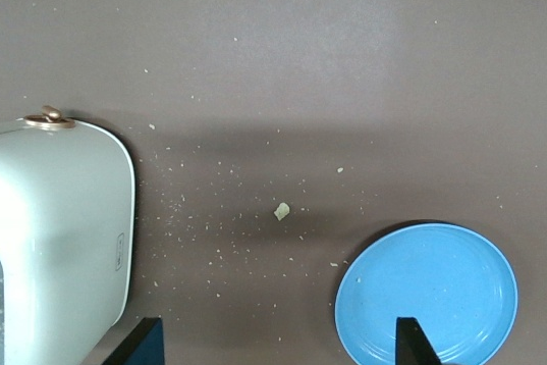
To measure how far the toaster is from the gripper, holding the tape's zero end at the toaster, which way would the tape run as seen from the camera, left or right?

right

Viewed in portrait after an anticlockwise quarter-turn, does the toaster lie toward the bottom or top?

bottom

